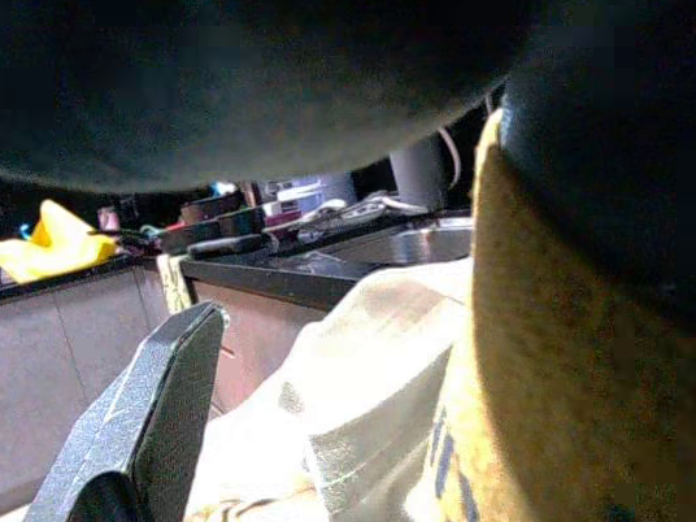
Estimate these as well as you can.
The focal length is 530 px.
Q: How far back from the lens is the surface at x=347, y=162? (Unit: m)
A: Looks like 0.084 m.
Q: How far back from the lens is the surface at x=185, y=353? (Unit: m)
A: Looks like 0.089 m.
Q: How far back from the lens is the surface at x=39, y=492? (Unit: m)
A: Looks like 0.067 m.
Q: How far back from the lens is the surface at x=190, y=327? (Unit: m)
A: Looks like 0.096 m.
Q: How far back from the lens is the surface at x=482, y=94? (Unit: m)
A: Looks like 0.073 m.
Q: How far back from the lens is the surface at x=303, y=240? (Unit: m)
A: Looks like 0.977 m.
